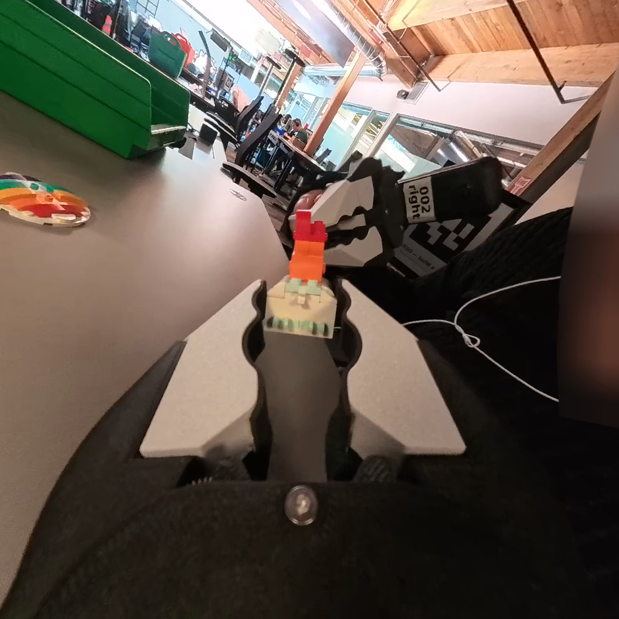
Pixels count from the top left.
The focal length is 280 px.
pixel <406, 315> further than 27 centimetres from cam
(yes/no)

yes

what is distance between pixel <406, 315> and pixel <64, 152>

Approximately 46.0 centimetres.

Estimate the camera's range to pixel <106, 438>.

Roughly 6.3 centimetres from the viewpoint.

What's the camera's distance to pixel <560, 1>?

That's 285.0 centimetres.

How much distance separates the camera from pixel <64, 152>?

Roughly 31.2 centimetres.

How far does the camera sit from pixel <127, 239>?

25.8 centimetres.

